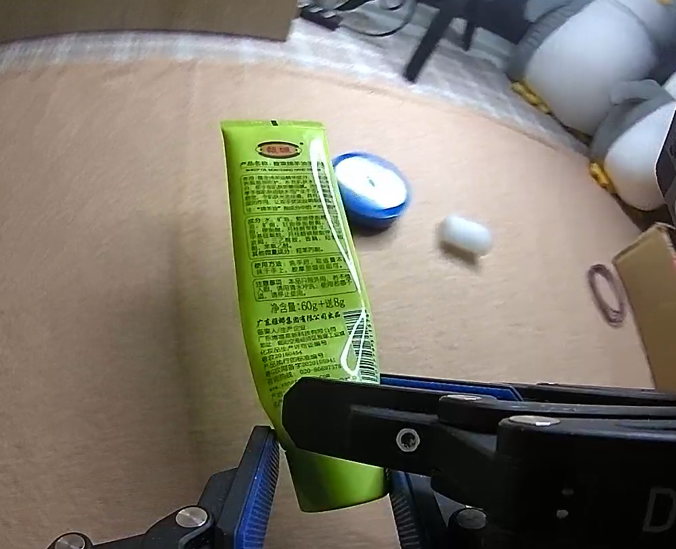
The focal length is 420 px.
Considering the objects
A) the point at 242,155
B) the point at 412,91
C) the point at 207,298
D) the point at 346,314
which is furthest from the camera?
the point at 412,91

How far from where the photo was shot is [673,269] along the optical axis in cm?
26.6

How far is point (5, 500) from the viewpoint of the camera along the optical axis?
0.337 feet

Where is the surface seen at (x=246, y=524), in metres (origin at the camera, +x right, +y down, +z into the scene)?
(-0.018, 0.049, 0.070)

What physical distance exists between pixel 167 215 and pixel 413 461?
0.167 m

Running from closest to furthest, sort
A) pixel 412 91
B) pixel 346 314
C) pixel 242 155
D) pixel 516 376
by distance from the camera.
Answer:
pixel 346 314
pixel 242 155
pixel 516 376
pixel 412 91

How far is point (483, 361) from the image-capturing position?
215 millimetres

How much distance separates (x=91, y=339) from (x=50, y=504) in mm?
70

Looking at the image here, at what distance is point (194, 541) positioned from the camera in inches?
2.52

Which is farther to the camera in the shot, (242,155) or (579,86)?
(579,86)

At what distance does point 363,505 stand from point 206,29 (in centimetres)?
34.6

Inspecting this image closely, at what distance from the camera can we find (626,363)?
27.0cm

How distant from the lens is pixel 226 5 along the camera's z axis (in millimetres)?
274

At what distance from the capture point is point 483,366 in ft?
0.697

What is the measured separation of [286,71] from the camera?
0.286 m

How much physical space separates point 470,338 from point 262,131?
0.496 feet

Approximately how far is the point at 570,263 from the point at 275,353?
0.275m

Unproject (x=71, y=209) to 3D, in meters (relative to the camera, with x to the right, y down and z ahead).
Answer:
(-0.130, -0.036, 0.173)

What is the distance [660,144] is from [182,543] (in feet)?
1.673

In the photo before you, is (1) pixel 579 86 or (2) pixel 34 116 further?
(1) pixel 579 86

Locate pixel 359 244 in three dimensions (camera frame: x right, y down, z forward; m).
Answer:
(0.011, -0.016, 0.223)

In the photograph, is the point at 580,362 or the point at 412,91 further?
the point at 412,91

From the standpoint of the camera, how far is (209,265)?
185 millimetres
